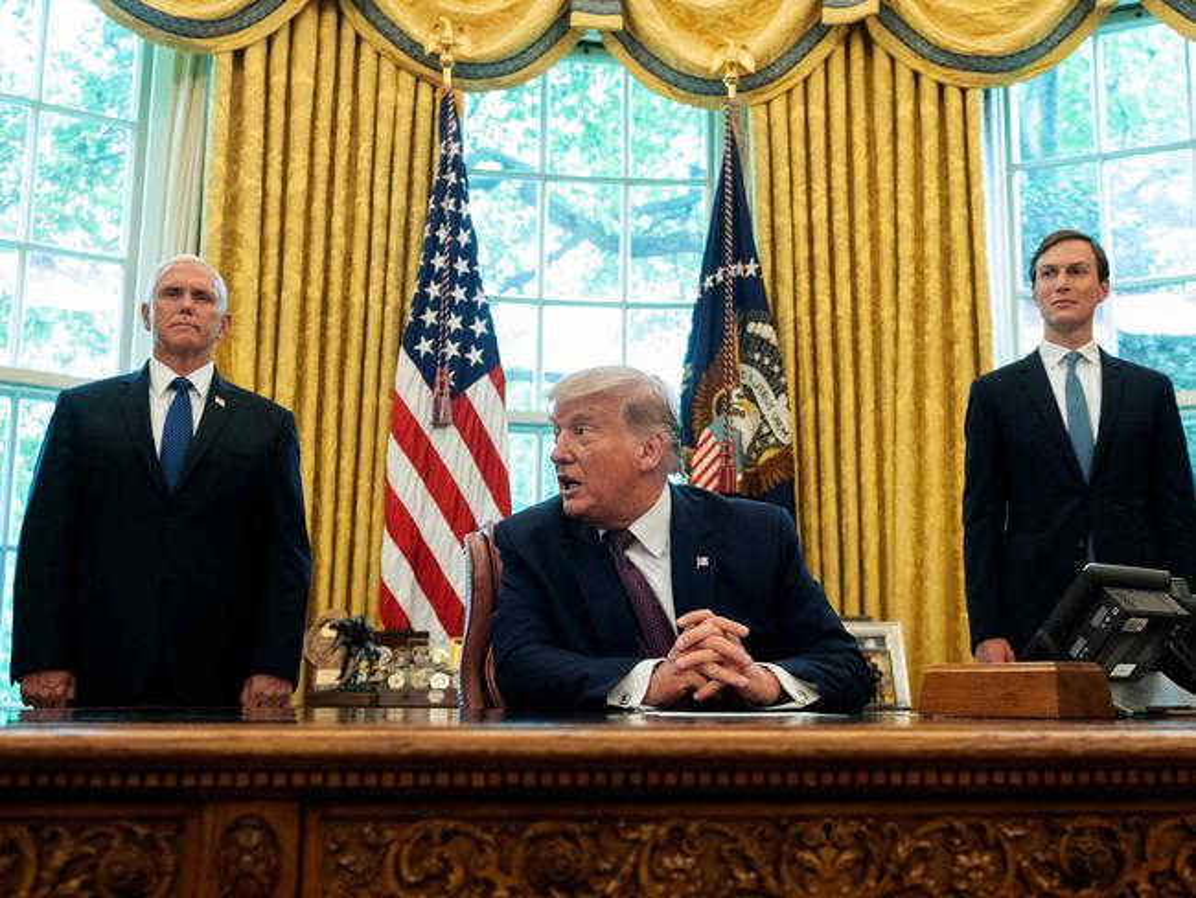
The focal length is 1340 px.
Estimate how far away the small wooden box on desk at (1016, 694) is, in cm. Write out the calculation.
Edge pixels: (919, 692), (1110, 690)
Physical size ~ 22.3 cm
Size in pixels = sqrt((1110 - 919)**2 + (692 - 690)**2) = 191 px
Distance = focal length * physical size / size in pixels = 1340 * 22.3 / 191 = 156.5 cm
